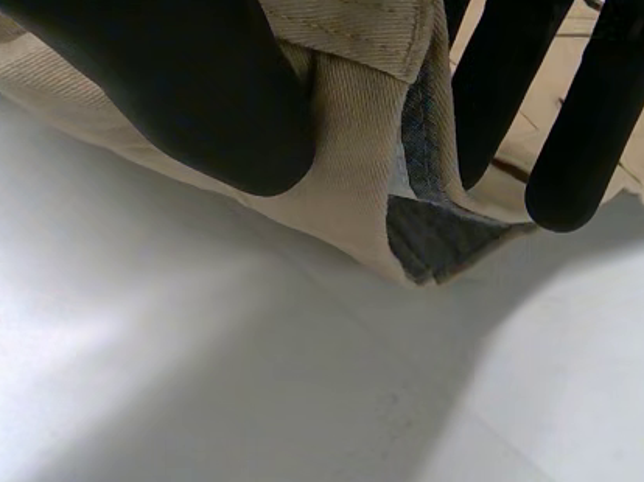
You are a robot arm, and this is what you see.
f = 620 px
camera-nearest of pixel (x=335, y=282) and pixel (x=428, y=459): Pixel (x=428, y=459)
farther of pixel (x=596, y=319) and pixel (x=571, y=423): Pixel (x=596, y=319)
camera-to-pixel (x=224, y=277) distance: 8 inches
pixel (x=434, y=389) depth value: 8 inches
